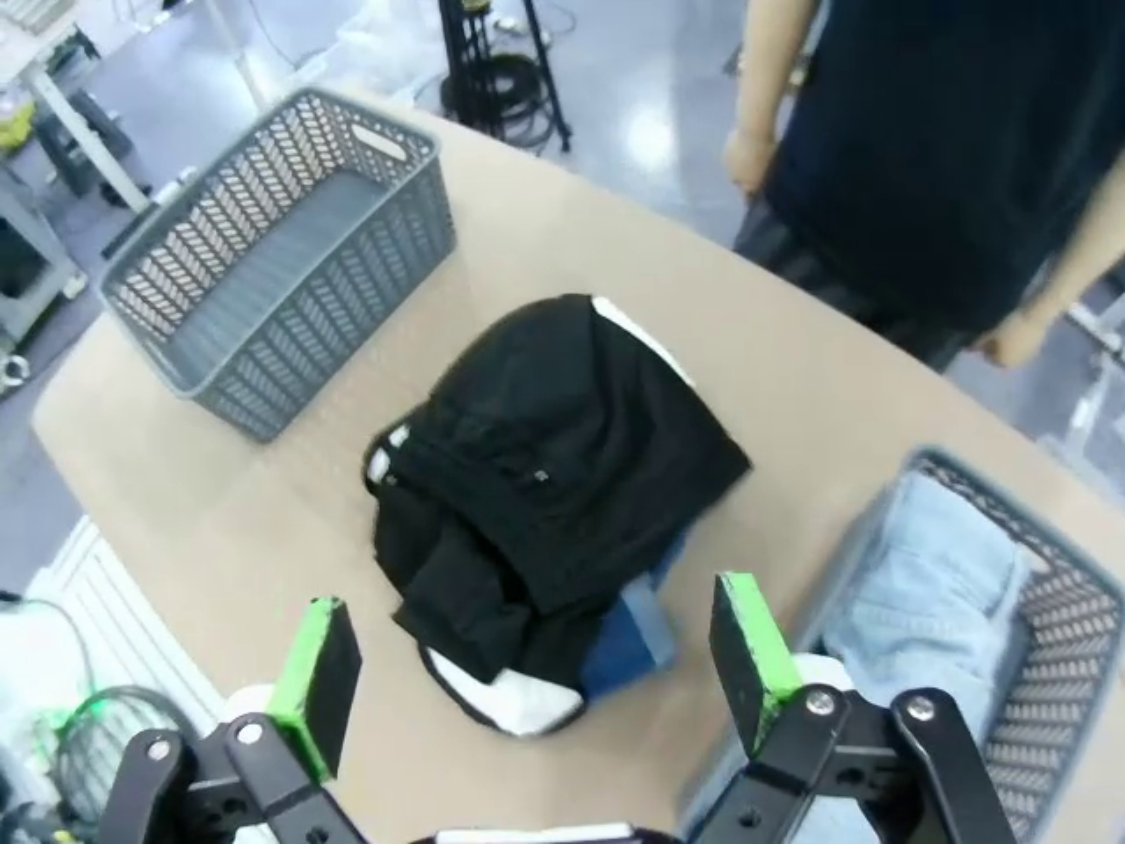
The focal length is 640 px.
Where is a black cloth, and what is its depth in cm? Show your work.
Pixel: (559, 456)
Edge pixels: (415, 636), (650, 351)
Size in pixels = sqrt((650 - 415)**2 + (636 - 351)**2) = 369 px
Physical size ~ 24.7 cm
Distance = focal length * physical size / size in pixels = 640 * 24.7 / 369 = 42.8 cm
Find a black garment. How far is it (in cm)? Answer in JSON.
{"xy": [767, 241], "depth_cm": 74.4}
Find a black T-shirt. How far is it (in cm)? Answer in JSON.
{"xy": [955, 132], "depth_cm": 43.4}
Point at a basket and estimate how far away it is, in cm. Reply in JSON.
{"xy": [283, 255], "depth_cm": 61.9}
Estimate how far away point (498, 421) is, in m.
0.402
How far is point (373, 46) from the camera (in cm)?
192.7
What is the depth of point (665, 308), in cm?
55.7
